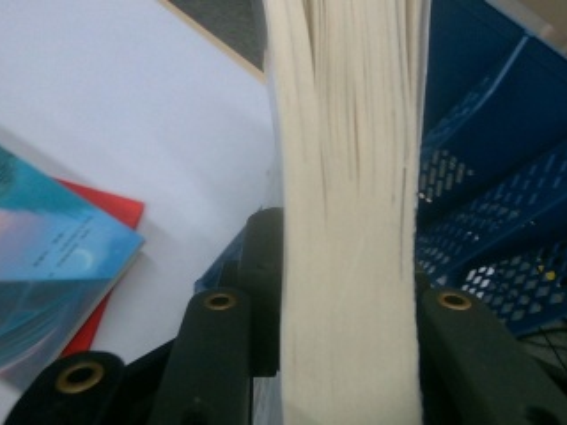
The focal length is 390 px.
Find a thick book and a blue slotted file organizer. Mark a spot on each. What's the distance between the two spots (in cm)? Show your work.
Thick book: pixel (18, 254), depth ≈ 36.1 cm
Blue slotted file organizer: pixel (535, 232), depth ≈ 39.5 cm
Difference in the image plane ≈ 51.1 cm
Depth difference = 39.5 - 36.1 = 3.4 cm
Total distance = √(difference in the image plane² + depth difference²) = √(51.1² + 3.4²) = 51.2 cm
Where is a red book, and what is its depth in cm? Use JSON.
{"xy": [123, 208], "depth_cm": 43.0}
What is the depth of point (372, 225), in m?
0.07
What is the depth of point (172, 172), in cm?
46.7
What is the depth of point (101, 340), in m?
0.39
